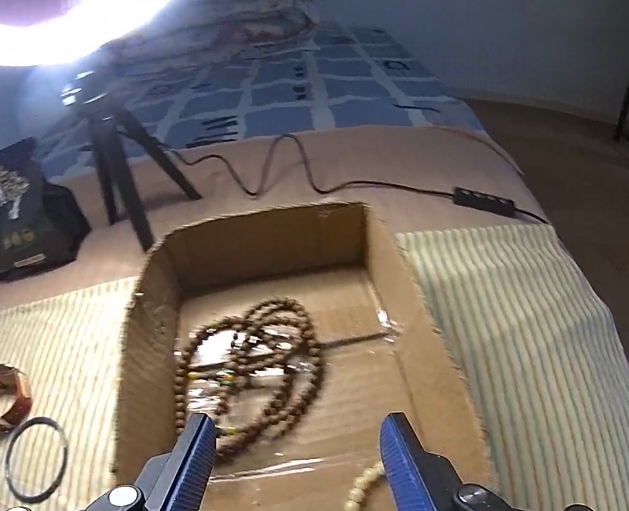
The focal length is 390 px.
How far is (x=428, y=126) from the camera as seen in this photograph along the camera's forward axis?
0.537 m

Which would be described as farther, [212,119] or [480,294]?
[212,119]

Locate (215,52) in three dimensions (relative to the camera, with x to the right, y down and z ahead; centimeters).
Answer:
(-26.5, -58.8, 95.9)

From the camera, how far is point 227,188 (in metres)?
0.439

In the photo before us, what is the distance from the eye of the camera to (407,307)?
237 mm

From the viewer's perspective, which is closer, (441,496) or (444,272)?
(441,496)

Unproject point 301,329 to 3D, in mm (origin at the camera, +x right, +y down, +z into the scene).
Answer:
(-9, 51, 261)

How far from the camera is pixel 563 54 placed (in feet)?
4.281

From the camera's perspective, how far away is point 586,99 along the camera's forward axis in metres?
1.429

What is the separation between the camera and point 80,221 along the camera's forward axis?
398 millimetres

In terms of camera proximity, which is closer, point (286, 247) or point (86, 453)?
point (86, 453)

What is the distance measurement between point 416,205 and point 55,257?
15.75 inches

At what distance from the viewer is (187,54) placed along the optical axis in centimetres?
95.1

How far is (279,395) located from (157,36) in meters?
1.063

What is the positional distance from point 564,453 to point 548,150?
132.3cm

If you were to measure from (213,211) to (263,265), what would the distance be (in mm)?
136

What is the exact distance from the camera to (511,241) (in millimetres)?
336

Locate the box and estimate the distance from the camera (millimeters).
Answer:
[444, 383], 190 millimeters
